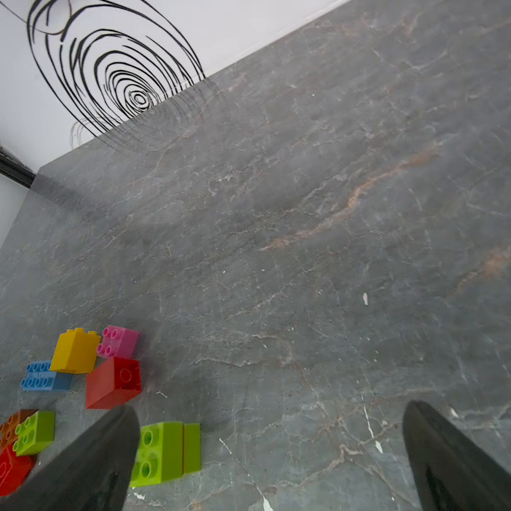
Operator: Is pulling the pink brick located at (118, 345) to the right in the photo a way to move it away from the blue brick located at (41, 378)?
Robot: Yes
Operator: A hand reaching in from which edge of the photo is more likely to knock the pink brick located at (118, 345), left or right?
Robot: Left
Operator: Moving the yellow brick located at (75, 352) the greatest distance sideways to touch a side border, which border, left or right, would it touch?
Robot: Right
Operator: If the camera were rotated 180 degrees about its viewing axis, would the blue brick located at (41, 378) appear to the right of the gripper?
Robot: Yes
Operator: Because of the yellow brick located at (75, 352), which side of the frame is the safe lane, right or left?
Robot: Right
